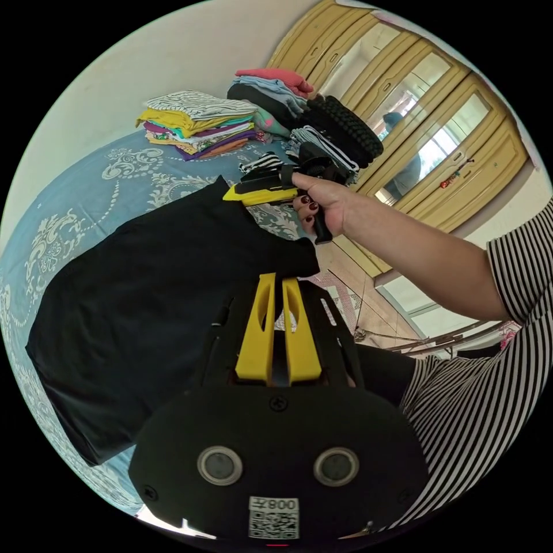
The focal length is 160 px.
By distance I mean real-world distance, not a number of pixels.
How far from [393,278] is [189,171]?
2.29m

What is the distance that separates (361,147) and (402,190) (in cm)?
90.0

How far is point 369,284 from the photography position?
1979 millimetres

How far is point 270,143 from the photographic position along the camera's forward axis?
0.98m

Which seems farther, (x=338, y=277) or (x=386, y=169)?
(x=338, y=277)

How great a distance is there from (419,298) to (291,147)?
2.38m

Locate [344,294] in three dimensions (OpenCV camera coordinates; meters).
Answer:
(0.719, 0.145, 1.681)

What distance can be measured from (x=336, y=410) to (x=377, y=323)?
2100 millimetres

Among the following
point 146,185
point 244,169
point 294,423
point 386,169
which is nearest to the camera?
point 294,423

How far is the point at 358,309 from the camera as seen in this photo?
1.68 metres

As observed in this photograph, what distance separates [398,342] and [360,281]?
95.0 centimetres

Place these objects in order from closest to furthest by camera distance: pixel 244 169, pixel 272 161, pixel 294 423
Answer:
pixel 294 423 → pixel 244 169 → pixel 272 161

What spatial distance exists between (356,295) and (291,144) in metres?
1.64

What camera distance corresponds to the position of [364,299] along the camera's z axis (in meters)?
1.80

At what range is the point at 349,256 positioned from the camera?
2.04m

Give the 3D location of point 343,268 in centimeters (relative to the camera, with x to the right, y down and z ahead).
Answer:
(78.3, -15.2, 186.8)

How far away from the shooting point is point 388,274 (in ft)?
6.20

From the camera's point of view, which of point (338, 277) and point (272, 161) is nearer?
point (272, 161)

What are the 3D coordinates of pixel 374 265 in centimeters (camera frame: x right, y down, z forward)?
(129.5, -21.5, 194.9)

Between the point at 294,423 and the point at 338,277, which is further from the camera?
the point at 338,277

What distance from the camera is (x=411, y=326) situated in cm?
199.8

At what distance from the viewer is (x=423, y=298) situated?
5.676 feet

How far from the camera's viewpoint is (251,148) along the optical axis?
84.3 cm
